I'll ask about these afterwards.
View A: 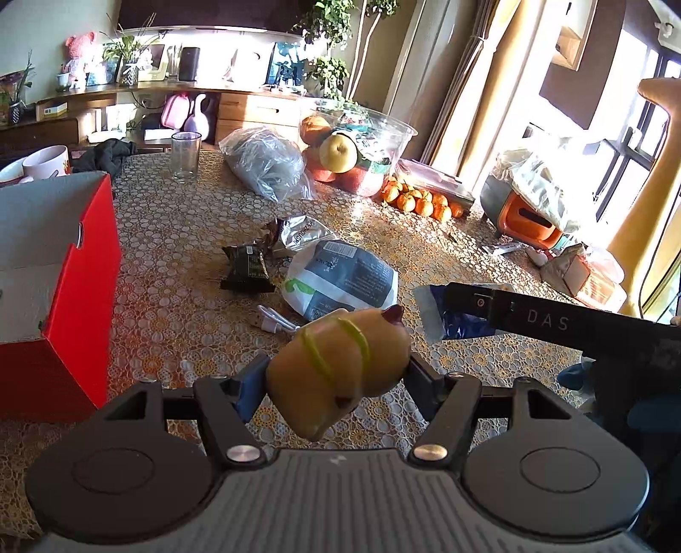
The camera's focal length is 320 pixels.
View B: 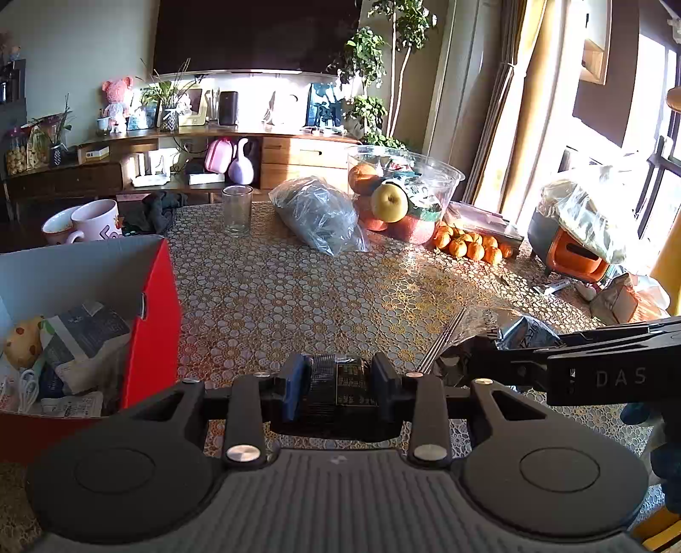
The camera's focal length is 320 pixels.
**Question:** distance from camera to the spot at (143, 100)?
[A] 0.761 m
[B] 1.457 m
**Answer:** [B] 1.457 m

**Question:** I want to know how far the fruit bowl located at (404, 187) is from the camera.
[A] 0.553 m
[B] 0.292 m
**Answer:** [A] 0.553 m

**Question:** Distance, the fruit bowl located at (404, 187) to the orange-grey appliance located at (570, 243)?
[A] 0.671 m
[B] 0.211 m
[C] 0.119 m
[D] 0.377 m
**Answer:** [D] 0.377 m

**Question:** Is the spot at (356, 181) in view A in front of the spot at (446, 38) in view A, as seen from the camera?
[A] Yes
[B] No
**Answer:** [A] Yes

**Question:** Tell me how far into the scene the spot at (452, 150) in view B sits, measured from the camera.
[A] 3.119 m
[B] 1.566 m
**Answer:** [B] 1.566 m

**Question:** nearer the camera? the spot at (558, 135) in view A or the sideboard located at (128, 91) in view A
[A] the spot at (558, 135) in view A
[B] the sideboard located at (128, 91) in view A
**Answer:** [A] the spot at (558, 135) in view A

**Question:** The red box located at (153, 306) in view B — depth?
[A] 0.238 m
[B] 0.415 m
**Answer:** [A] 0.238 m

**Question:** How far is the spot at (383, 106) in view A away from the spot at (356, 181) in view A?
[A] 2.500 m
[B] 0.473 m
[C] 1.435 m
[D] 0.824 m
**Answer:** [C] 1.435 m

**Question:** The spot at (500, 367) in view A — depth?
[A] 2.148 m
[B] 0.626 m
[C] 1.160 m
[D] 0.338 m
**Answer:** [D] 0.338 m

